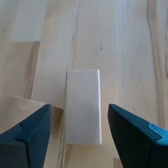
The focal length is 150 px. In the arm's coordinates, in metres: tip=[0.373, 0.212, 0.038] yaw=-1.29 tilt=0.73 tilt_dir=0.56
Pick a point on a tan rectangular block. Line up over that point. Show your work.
Tan rectangular block: at (82, 105)
Going straight down, the gripper lands at: (84, 113)
Error right in the image ≈ 0.000 m
Error up in the image ≈ 0.006 m
Image right, in the arm's axes = (cos(yaw), sin(yaw)) = (cos(-1.29), sin(-1.29)) = (0.277, -0.961)
Image up, in the arm's axes = (-sin(yaw), cos(yaw)) = (0.961, 0.277)
Move = error right × image right + error up × image up = 0.000 × (0.277, -0.961) + 0.006 × (0.961, 0.277) = (0.006, 0.002) m
Goal = tip + move = (0.373, 0.212) + (0.006, 0.002) = (0.379, 0.214) m
Length of the move = √(0.006² + 0.002²) = 0.006 m
Lined up already (within 0.02 m)? 0.006 < 0.02, so yes
